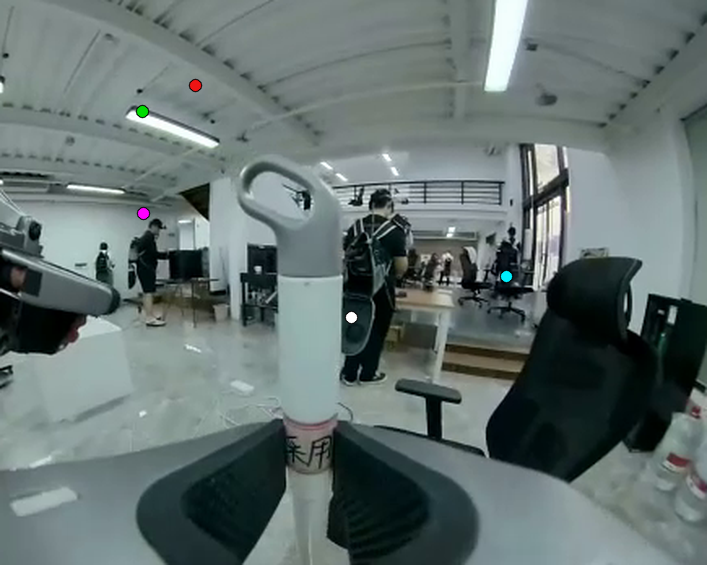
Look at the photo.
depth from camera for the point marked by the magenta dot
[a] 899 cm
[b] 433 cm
[b] 433 cm
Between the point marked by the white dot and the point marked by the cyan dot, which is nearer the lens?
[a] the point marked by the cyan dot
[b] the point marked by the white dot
[b] the point marked by the white dot
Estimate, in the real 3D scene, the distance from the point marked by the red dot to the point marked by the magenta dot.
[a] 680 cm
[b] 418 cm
[b] 418 cm
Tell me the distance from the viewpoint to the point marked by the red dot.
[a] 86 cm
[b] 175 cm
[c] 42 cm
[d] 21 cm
[b] 175 cm
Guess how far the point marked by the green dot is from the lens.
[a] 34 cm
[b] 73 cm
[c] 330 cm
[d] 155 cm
[d] 155 cm
